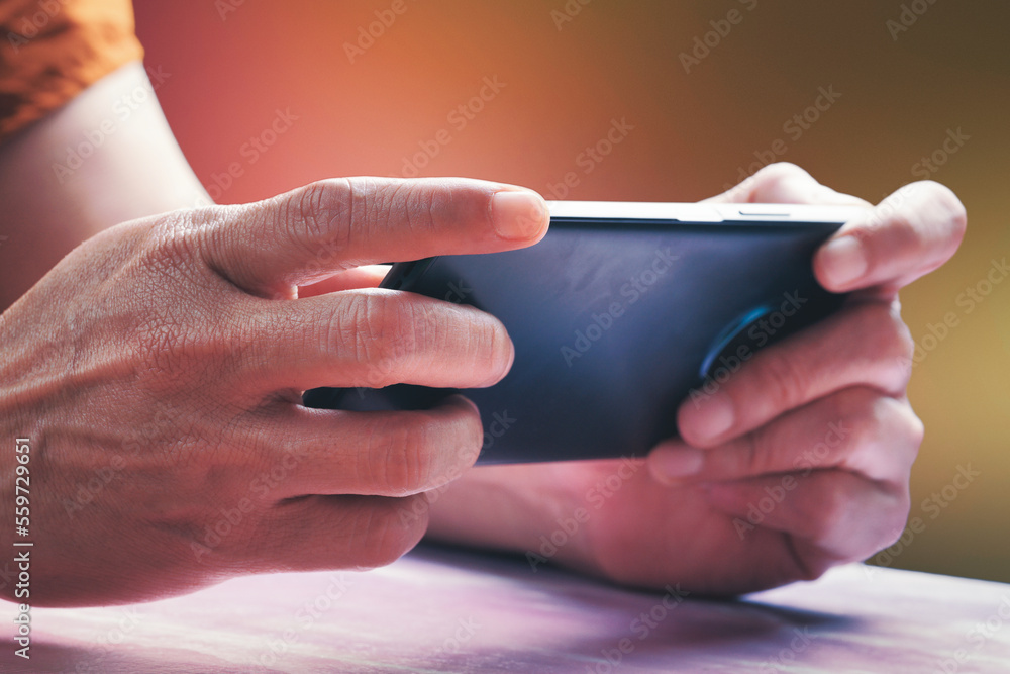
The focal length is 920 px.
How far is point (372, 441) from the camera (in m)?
0.21
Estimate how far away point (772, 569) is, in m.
0.32
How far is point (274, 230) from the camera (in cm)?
20.4
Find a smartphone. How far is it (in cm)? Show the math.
Position in the image: (619, 318)
Edge pixels: (308, 403), (857, 209)
Size in the image = √((857 - 308)² + (403 - 209)²) = 582 px
Physical size ≈ 15.5 cm
Distance = focal length · physical size / size in the image = 920 · 15.5 / 582 = 24.5 cm
